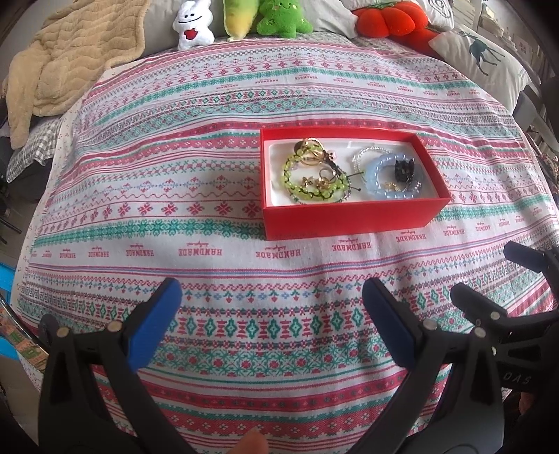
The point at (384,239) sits 193 millimetres from the camera.
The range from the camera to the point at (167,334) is 154 millimetres.
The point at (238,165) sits 240 millimetres from the camera.
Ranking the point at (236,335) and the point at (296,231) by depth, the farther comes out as the point at (296,231).
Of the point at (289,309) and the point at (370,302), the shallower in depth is the point at (370,302).
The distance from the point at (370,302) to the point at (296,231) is 100 millimetres.
